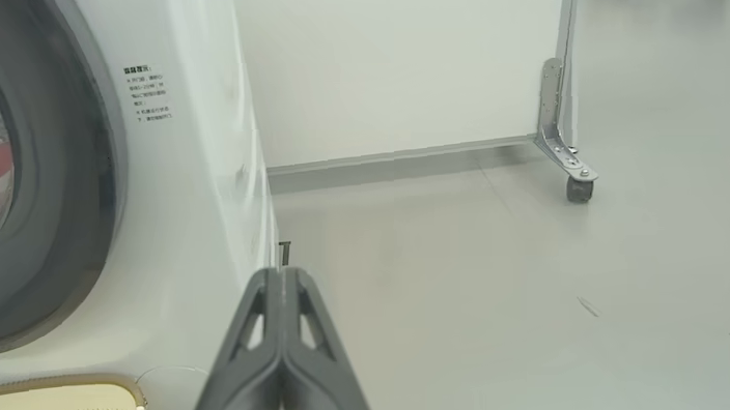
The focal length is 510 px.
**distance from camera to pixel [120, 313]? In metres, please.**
0.470

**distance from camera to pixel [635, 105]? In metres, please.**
1.371

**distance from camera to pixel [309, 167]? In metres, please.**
1.089

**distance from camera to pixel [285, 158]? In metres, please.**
1.071

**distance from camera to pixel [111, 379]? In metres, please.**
0.494

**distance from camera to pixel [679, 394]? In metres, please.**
0.644

